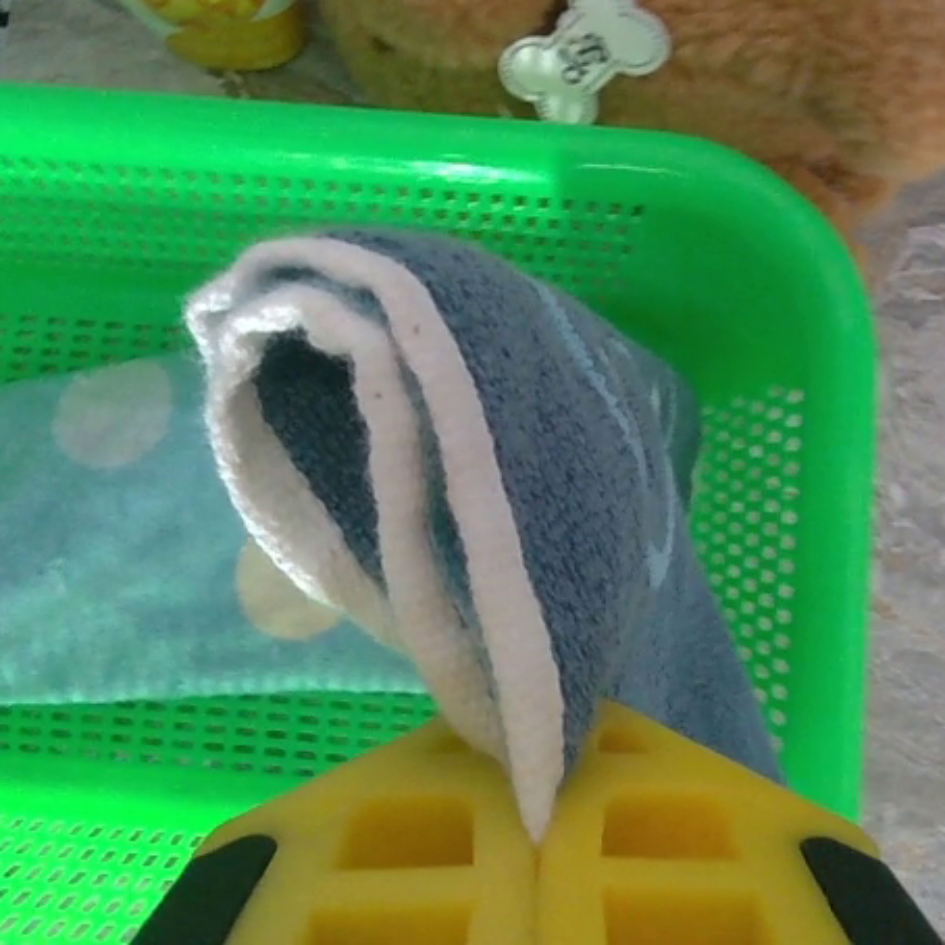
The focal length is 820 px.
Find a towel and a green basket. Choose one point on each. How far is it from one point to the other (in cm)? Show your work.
Towel: pixel (90, 569), depth ≈ 28.3 cm
Green basket: pixel (36, 227), depth ≈ 28.4 cm
Difference in the image plane ≈ 12.1 cm
Depth difference = 28.4 − 28.3 = 0.1 cm
Total distance = √(difference in the image plane² + depth difference²) = √(12.1² + 0.1²) = 12.1 cm
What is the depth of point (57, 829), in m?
0.29
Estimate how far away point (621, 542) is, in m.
0.08
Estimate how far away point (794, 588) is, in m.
0.23
